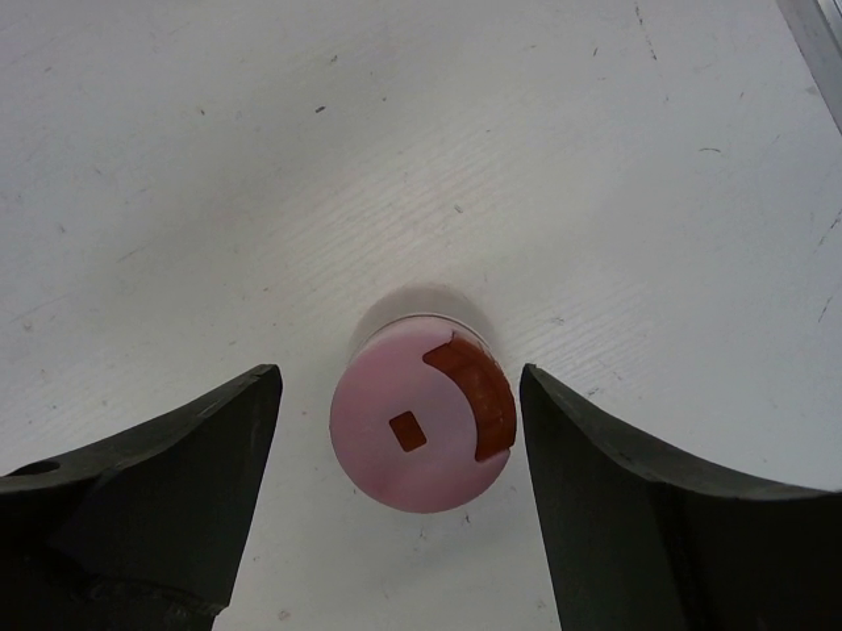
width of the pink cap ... 5 cm
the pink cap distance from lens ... 13 cm
